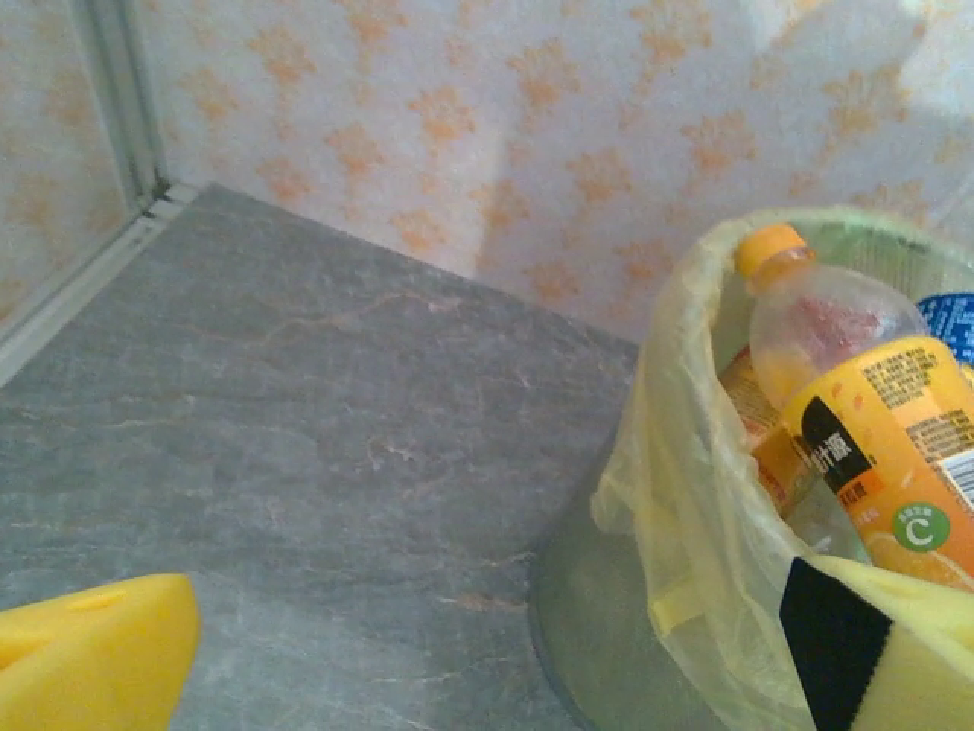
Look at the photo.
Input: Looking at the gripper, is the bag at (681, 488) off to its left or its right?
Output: Confirmed: right.
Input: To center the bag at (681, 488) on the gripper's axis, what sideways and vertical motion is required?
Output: You'd move 6.6 cm right and 5.4 cm down.
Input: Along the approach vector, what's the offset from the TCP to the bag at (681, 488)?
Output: Estimated 9.7 cm.
